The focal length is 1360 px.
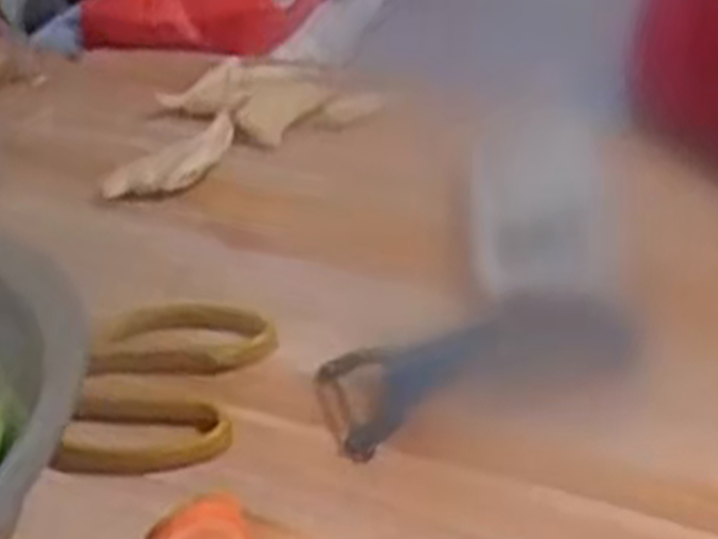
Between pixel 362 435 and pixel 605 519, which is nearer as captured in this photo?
pixel 605 519

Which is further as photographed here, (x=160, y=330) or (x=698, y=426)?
(x=160, y=330)

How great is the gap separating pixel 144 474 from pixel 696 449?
0.235 m

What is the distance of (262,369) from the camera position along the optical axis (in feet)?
2.077

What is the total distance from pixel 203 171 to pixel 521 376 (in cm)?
25.7

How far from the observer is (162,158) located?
807 millimetres

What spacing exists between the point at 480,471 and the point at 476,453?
0.012m

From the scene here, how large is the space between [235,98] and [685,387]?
382 mm

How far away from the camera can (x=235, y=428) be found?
602mm

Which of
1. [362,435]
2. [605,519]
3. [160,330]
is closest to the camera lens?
[605,519]

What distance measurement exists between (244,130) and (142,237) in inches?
4.25

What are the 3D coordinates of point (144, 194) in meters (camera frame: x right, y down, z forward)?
(-0.121, -0.042, 0.783)

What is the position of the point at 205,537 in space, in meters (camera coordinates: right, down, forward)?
(-0.057, 0.100, 0.508)

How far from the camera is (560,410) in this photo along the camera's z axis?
1.929ft

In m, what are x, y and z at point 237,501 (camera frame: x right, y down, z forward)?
(-0.049, 0.095, 0.556)

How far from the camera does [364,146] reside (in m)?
0.813

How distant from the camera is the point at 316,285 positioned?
720mm

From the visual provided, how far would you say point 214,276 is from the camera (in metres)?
0.725

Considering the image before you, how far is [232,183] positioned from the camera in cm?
79.2

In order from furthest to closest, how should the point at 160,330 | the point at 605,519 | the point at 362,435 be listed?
1. the point at 160,330
2. the point at 362,435
3. the point at 605,519

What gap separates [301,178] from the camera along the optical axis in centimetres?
79.4
